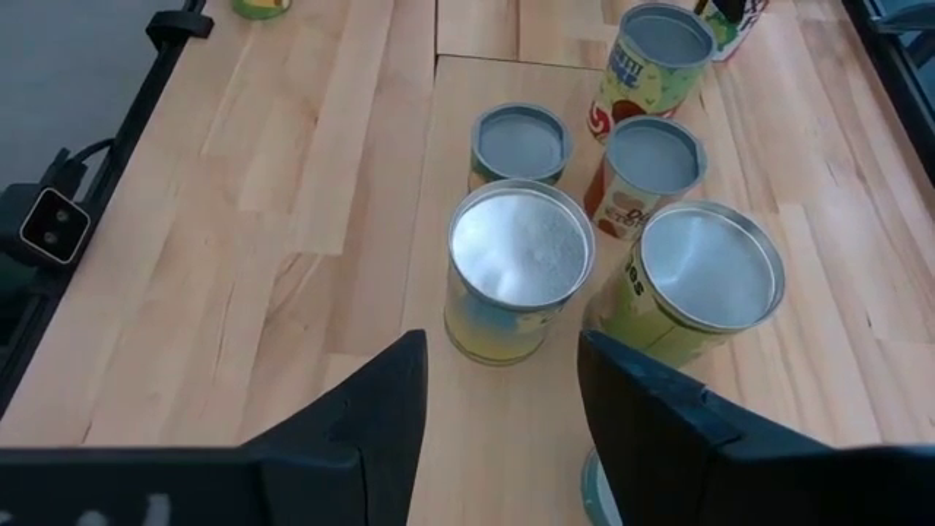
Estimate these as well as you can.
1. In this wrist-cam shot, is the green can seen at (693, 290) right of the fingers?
yep
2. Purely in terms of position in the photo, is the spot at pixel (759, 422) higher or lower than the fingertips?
lower
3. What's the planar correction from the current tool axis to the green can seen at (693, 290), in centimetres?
right 9.3 centimetres, down 3.0 centimetres
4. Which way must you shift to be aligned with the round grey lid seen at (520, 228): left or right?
right
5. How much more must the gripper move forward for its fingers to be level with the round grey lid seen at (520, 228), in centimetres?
12.2 centimetres
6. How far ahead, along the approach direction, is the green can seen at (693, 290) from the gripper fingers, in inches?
4.1 inches
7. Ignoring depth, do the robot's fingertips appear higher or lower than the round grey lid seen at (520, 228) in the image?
lower
